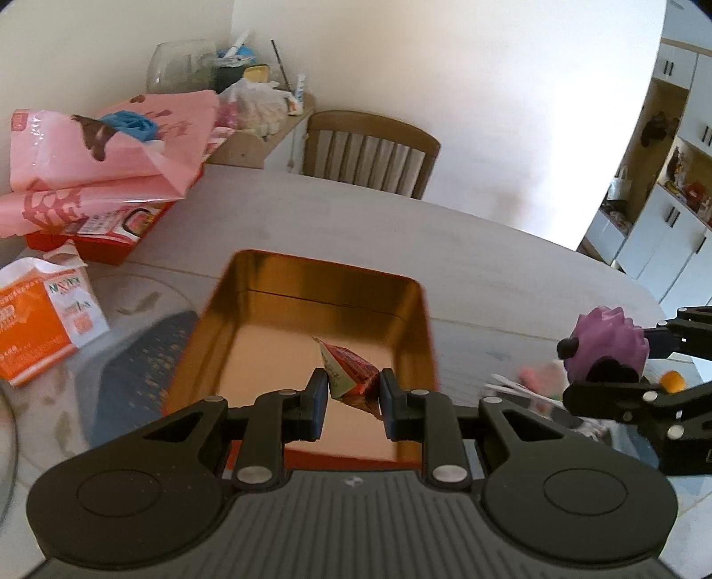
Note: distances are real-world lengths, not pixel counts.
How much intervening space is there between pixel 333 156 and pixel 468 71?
1.893ft

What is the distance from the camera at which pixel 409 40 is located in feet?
2.809

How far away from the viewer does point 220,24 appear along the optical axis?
73.2 centimetres

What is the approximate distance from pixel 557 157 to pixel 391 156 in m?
0.694

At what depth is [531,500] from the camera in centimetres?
4.5

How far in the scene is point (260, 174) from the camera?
0.566m

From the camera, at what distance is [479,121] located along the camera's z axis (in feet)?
3.364

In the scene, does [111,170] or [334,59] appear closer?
[111,170]

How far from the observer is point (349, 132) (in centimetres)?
102.6

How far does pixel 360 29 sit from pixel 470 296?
0.988 metres

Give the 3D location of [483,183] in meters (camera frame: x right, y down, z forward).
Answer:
(0.514, -0.444, 1.187)

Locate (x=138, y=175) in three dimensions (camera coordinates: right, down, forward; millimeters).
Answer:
(-197, -112, 245)

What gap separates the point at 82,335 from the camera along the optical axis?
0.759 ft

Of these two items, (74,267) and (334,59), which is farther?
(334,59)

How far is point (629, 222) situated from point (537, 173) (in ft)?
6.463

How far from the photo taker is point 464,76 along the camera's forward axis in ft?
3.026

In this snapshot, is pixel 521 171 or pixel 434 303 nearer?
pixel 434 303

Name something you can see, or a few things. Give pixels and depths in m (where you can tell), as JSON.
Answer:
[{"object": "pale tabletop", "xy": [512, 285], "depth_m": 0.460}, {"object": "red tin", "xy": [414, 321], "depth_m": 0.308}, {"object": "small red pyramid carton", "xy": [352, 372], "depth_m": 0.147}, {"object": "orange ball", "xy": [672, 382]}]
